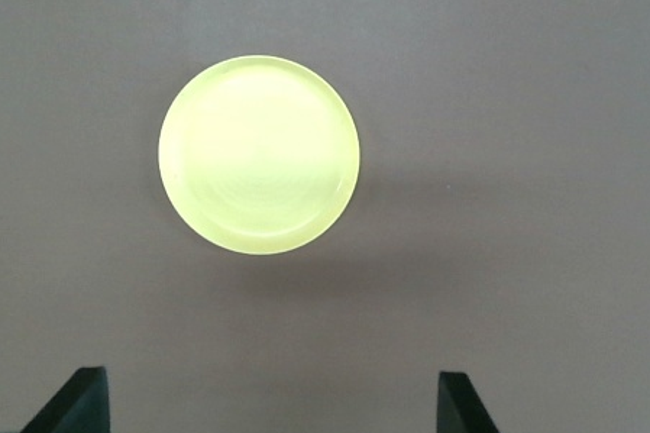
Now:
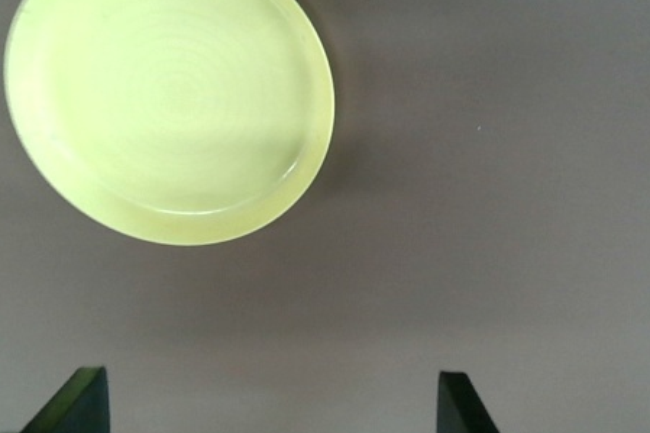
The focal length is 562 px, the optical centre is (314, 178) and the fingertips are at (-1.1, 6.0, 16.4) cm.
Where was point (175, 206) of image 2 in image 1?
[247, 228]
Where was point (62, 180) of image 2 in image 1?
[178, 202]
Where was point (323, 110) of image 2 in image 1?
[351, 167]
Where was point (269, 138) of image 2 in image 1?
[315, 185]
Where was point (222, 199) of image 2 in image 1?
[278, 225]
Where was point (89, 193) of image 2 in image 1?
[192, 214]
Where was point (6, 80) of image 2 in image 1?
[160, 134]
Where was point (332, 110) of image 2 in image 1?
[357, 167]
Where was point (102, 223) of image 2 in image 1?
[198, 233]
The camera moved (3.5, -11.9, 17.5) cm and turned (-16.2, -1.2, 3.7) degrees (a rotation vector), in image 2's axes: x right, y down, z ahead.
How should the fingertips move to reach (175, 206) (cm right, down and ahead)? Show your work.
Same point in image 1: (247, 228)
Lens distortion: small
Without the rotation = (247, 228) rotated by (16.2, 1.2, -3.7) degrees = (256, 72)
Disparity in y = 72 - 206 = -134 px
Pixels from centre = 72 - 178 = -106 px
Depth = (focal length * move down - pixels from centre * move ahead) / disparity = (562 * (-11.9) - (-106) * 17.5) / (-134) = (-6687.8 - (-1855)) / (-134) = -4832.8 / (-134) = 36.1 cm
Right of the camera = (x - centre x) * depth / focal length = (175 - 314) * 36.1 / 562 = -8.9 cm
Down from the camera = (y - centre y) * depth / focal length = (206 - 178) * 36.1 / 562 = 1.8 cm
From the fingertips = (right, down, depth) - fingertips = (-8.9, 1.8, 36.1) - (-1.1, 6.0, 16.4) = (-7.8, -4.2, 19.7) cm
If I closed now, would that point be between the fingertips? no
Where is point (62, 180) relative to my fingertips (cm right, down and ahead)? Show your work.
Same point in image 1: (178, 202)
Lens distortion: small
Without the rotation = (178, 202) rotated by (16.2, 1.2, -3.7) degrees = (184, 50)
Disparity in y = 50 - 180 = -130 px
Pixels from centre = 50 - 178 = -128 px
Depth = (focal length * move down - pixels from centre * move ahead) / disparity = (562 * (-11.9) - (-128) * 17.5) / (-130) = (-6687.8 - (-2240)) / (-130) = -4447.8 / (-130) = 34.2 cm
Right of the camera = (x - centre x) * depth / focal length = (62 - 314) * 34.2 / 562 = -15.3 cm
Down from the camera = (y - centre y) * depth / focal length = (180 - 178) * 34.2 / 562 = 0.1 cm
From the fingertips = (right, down, depth) - fingertips = (-15.3, 0.1, 34.2) - (-1.1, 6.0, 16.4) = (-14.2, -5.9, 17.8) cm
If I closed now, would that point be between the fingertips? no
